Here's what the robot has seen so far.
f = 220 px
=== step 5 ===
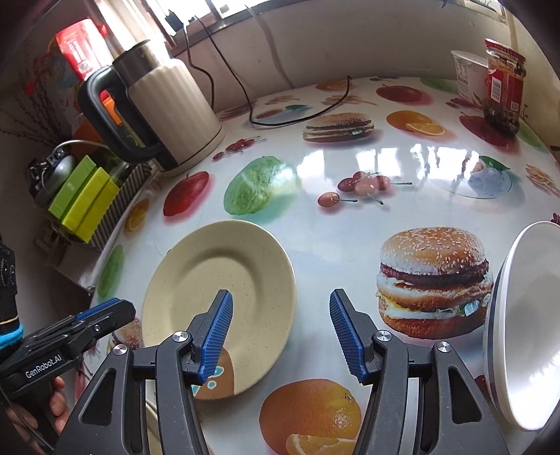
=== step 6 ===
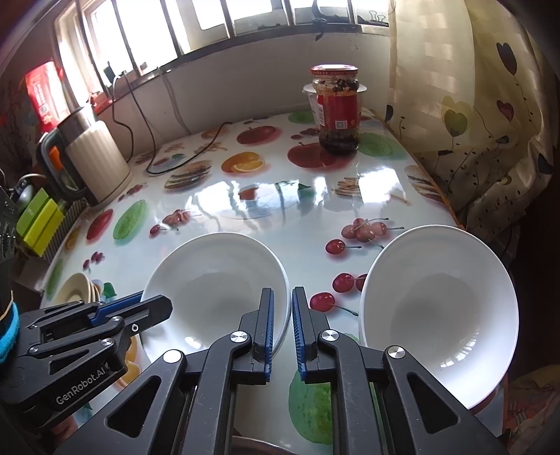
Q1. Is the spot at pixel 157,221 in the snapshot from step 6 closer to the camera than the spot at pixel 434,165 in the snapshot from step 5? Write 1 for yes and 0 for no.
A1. 0

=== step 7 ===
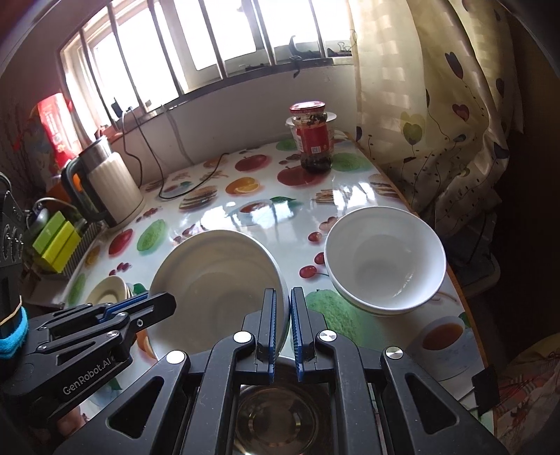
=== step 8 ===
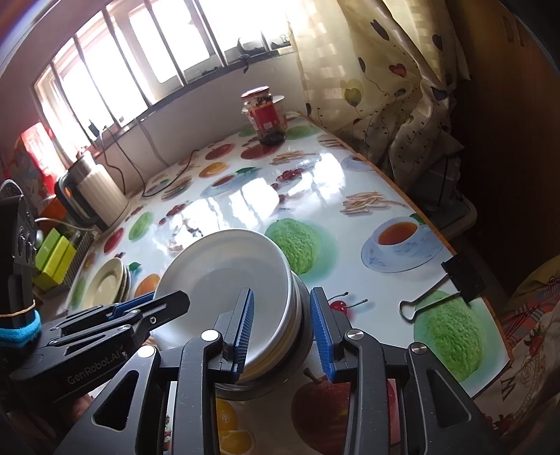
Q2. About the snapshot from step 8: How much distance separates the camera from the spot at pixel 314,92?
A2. 49.2cm.

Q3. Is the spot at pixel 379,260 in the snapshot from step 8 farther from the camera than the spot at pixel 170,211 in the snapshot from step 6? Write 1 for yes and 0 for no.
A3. 0

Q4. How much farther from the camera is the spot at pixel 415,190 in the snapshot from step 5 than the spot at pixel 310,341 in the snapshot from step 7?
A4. 8.0cm.

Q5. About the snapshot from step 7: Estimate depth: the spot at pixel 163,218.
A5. 42.7cm.

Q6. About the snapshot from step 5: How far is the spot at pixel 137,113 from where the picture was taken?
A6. 22.3cm.

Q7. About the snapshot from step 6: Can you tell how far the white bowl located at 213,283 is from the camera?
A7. 16.2cm.

